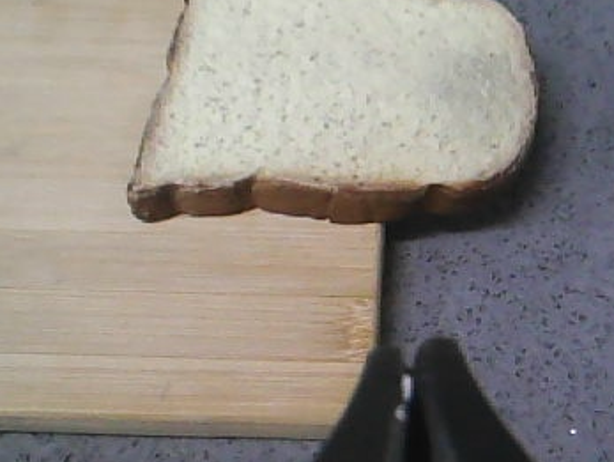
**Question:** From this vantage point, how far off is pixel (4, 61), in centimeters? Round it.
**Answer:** Roughly 36 centimeters

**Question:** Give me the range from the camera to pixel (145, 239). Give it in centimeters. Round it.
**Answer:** Roughly 31 centimeters

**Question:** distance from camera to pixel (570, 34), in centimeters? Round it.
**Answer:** Roughly 37 centimeters

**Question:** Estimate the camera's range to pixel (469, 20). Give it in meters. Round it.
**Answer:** Roughly 0.33 meters

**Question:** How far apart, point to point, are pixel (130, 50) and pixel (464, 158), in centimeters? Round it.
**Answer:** Roughly 15 centimeters

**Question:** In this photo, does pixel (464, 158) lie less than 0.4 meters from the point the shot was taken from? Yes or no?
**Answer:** Yes

